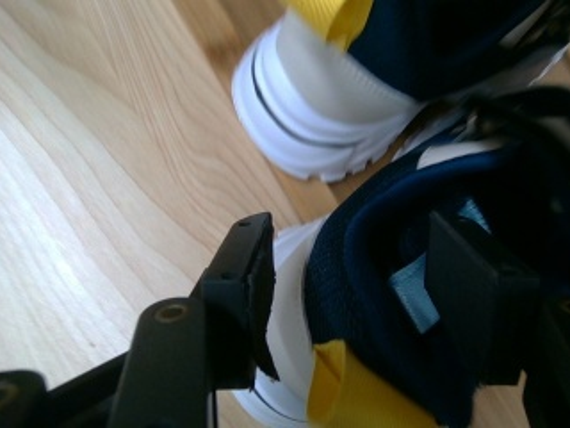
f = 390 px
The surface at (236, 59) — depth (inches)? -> 8.4 inches
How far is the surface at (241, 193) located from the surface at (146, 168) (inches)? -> 1.9 inches
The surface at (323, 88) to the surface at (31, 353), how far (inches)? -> 6.7 inches
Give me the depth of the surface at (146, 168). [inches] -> 7.8 inches
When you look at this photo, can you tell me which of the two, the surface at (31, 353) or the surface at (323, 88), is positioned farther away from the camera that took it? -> The surface at (31, 353)
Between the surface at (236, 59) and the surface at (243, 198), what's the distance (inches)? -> 3.0 inches
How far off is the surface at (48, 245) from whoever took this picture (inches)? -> 7.4 inches
